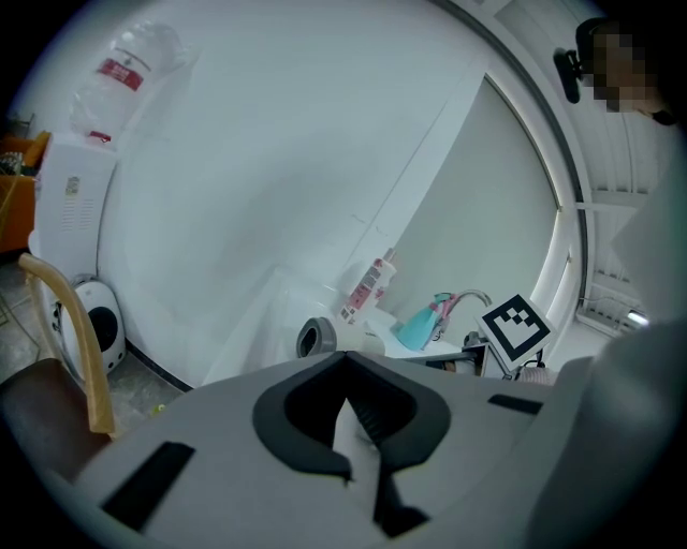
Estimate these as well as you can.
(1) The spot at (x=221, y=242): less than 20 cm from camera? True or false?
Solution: false
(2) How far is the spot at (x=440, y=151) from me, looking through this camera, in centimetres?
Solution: ~39.4 cm
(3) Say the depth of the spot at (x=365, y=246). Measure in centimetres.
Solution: ~43.3 cm
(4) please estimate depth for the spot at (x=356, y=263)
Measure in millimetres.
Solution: ~441 mm
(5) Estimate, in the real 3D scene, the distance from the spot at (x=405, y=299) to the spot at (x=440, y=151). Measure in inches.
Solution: ~22.4 in
